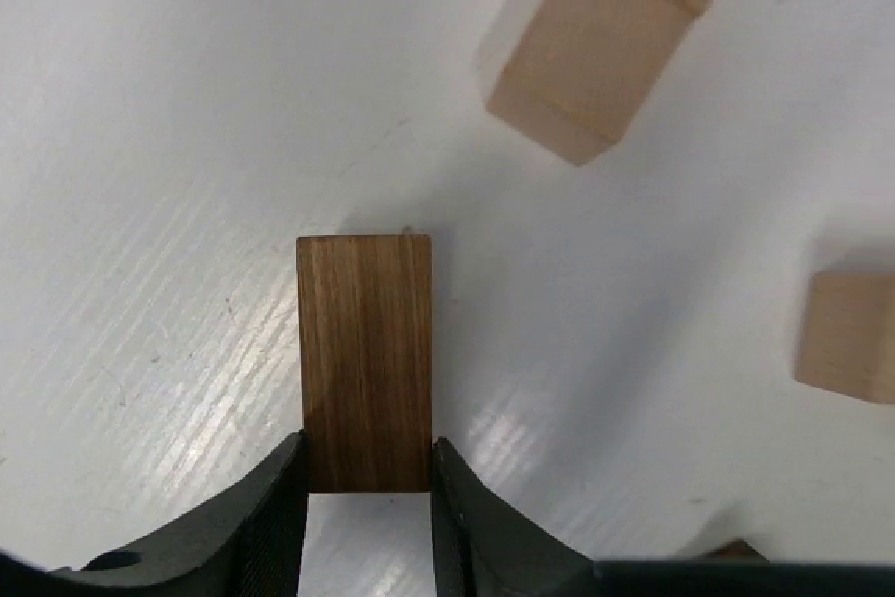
[request] how wide the dark brown wood block at [362, 284] is?
[reply] Approximately 2.9 cm.
[request] Length of the dark brown wood block at [362, 284] (longest side)?
[reply] I make the dark brown wood block at [362, 284] about 5.8 cm.
[request] Find the distance between the tan cube at [849, 339] and the camera.
[reply] Estimated at 14.8 cm.
